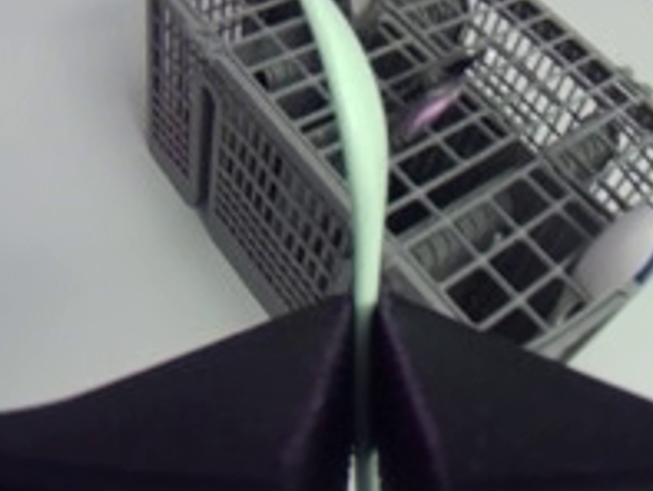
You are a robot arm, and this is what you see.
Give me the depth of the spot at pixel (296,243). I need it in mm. approx. 285 millimetres
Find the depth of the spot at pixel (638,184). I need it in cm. approx. 27.2 centimetres
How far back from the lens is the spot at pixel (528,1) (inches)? approx. 12.3 inches
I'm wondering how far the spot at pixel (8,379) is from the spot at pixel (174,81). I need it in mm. approx. 150 millimetres
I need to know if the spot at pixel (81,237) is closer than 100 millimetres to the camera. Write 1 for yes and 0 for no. 0
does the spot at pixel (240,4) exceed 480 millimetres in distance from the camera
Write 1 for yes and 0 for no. 0
